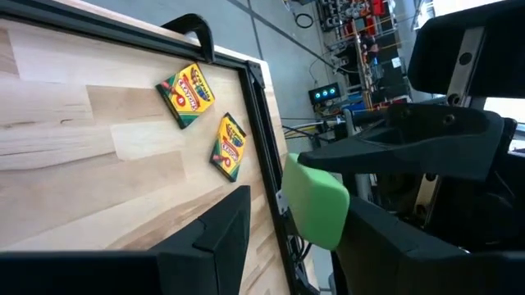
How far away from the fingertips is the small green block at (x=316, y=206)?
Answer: 2.7cm
